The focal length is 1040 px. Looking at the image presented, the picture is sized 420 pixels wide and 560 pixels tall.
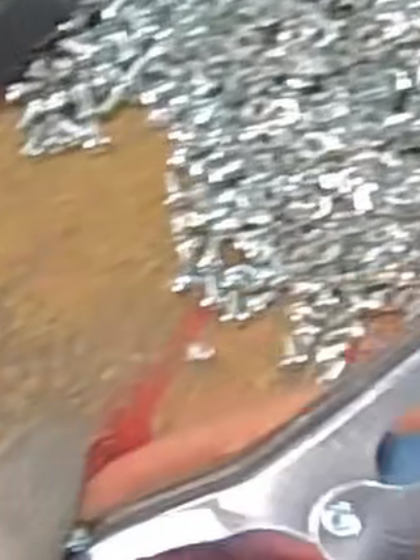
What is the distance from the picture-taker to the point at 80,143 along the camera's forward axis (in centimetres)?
32.4

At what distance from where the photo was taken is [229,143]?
1.079ft

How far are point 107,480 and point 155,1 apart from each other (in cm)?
16.8

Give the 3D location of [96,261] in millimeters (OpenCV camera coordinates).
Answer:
(-36, -6, 327)

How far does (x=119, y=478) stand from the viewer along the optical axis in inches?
8.30

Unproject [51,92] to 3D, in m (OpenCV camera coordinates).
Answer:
(-0.048, -0.057, 0.324)

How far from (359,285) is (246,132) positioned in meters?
0.06

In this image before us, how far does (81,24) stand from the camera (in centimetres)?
32.0

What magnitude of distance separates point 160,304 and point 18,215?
0.170 feet

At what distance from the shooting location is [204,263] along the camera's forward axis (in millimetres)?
330

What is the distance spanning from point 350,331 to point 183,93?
91 millimetres

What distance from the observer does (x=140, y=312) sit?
1.079 ft

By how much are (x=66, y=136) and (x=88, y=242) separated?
0.03 metres

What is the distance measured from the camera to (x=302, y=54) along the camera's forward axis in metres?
0.32

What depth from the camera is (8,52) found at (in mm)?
315

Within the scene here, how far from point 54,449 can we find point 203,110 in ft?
0.49

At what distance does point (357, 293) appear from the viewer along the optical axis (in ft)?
1.11

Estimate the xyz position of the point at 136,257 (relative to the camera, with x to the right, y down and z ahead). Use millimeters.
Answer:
(-23, -7, 329)
